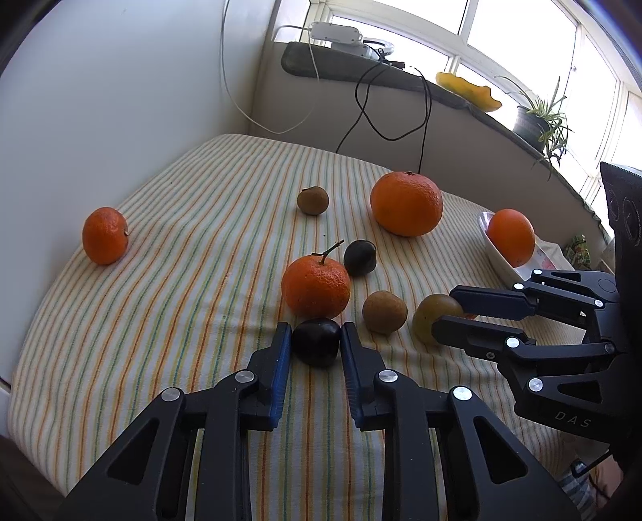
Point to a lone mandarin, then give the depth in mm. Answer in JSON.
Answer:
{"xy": [104, 235], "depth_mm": 112}

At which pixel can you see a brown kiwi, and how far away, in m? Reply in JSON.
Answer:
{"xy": [384, 311], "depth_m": 0.131}

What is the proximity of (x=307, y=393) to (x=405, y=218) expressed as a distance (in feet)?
0.538

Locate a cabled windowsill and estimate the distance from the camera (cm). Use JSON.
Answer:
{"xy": [401, 86], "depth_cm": 39.5}

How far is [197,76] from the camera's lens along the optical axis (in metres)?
0.215

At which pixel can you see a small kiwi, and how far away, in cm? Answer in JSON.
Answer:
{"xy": [313, 200], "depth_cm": 20.3}

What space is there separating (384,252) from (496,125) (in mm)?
554

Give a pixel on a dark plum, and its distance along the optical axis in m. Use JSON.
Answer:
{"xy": [315, 341], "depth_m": 0.109}

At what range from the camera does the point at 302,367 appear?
0.372ft

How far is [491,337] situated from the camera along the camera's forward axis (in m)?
0.097

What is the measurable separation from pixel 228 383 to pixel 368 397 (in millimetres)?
47

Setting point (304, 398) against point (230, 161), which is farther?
point (230, 161)

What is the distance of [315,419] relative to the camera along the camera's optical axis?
9.6 cm

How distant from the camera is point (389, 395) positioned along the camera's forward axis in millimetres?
69

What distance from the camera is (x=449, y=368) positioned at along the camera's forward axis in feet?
0.413

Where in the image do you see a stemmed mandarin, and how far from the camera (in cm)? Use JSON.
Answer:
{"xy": [315, 287], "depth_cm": 12.1}

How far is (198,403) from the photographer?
6.5 cm

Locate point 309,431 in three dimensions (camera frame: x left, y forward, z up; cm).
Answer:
(0.3, 9.1, -7.3)

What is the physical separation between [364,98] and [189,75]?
0.355 m

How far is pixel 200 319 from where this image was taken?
11.7 cm

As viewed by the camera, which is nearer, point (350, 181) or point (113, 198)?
point (113, 198)

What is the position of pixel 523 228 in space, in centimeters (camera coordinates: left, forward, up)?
(-22.9, 19.8, 4.2)

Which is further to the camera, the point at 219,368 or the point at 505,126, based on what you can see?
the point at 505,126
